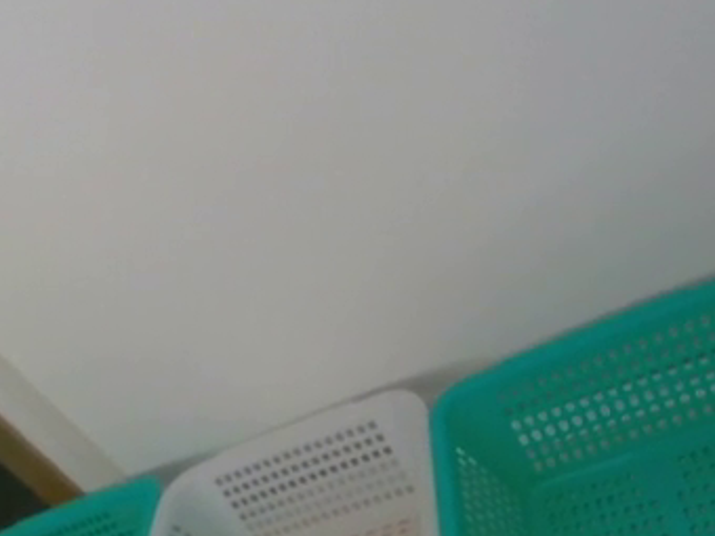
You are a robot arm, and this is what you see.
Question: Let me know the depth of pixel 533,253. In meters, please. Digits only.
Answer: 0.701

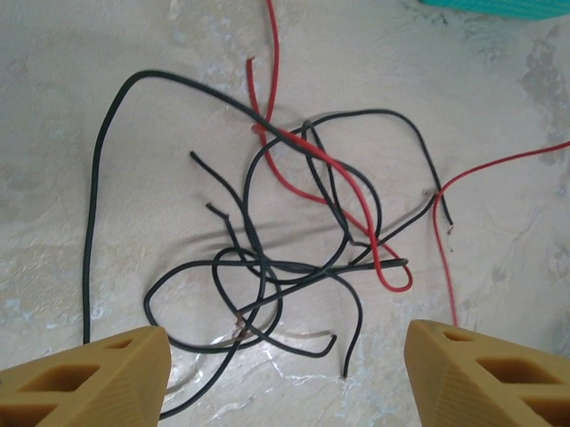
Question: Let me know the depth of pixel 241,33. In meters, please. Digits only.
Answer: 0.226

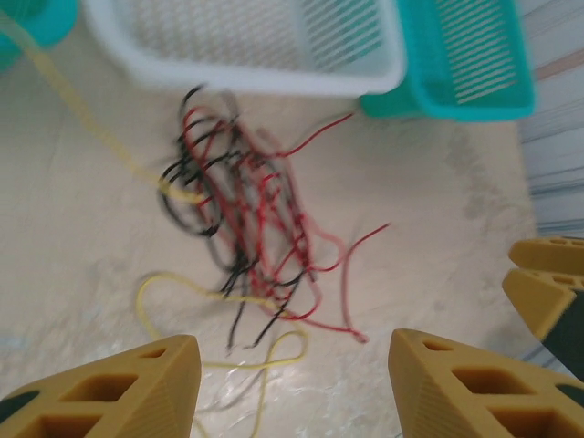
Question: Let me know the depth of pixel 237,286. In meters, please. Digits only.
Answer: 0.332

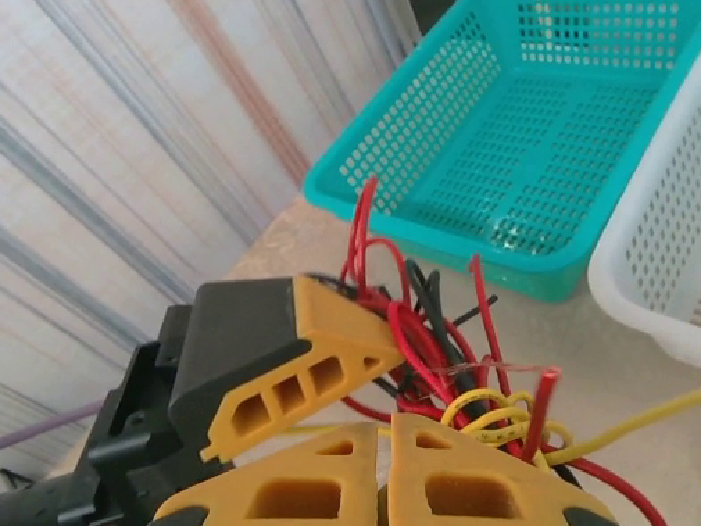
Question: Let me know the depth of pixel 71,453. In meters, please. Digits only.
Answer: 0.583

